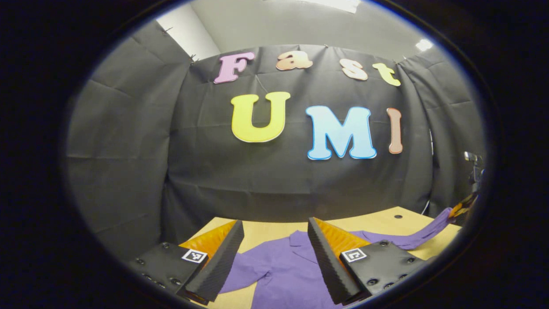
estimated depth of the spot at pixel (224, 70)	83 cm
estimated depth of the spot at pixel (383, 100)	61 cm
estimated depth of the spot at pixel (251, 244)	46 cm
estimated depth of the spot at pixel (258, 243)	47 cm
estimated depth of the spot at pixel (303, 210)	70 cm
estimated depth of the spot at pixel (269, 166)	72 cm
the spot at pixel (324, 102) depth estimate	67 cm
